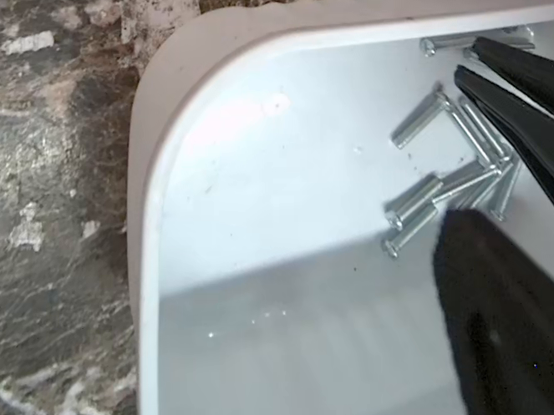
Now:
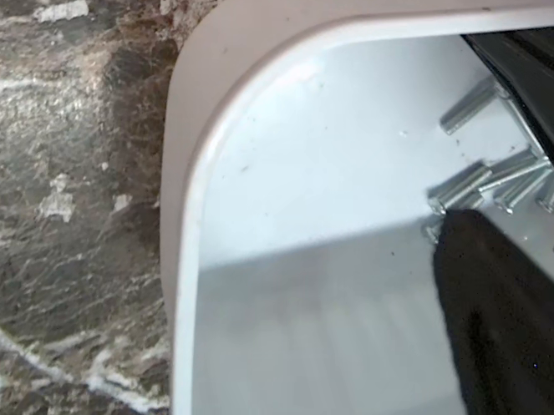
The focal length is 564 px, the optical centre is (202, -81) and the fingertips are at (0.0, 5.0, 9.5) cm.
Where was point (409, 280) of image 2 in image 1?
[372, 295]
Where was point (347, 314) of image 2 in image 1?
[312, 331]
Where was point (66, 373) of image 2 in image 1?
[39, 409]
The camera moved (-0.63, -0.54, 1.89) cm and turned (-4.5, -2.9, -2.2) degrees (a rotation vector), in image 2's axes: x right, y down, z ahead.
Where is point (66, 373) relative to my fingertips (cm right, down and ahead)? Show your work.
Same point in image 1: (39, 409)
Lens distortion: small
With the camera's turn undone = (39, 409) rotated by (4.5, 2.9, 2.2) degrees = (62, 325)
Shift in y = 325 - 373 = -48 px
Pixels from centre = 325 - (-81) = 406 px
Depth = (focal length * move down - pixels from centre * move ahead) / shift = (564 * (-0.54) - 406 * 1.89) / (-48) = (-304.56 - 767.34) / (-48) = -1071.9 / (-48) = 22.3 cm
Right of the camera ≈ -5.4 cm
Down from the camera ≈ 16.9 cm
From the fingertips = (right, down, depth) - fingertips = (-5.4, 16.9, 22.3) - (0.0, 5.0, 9.5) = (-5.4, 11.9, 12.8) cm
Would the fingertips close on that exact spot? no
